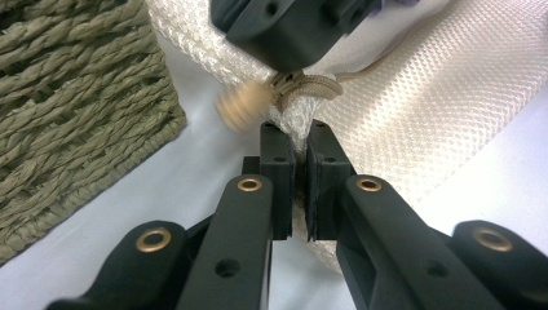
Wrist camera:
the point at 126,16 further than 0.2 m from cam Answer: no
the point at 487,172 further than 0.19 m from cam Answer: no
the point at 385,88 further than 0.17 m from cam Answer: no
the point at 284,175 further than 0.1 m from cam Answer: no
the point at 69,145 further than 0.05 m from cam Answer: yes
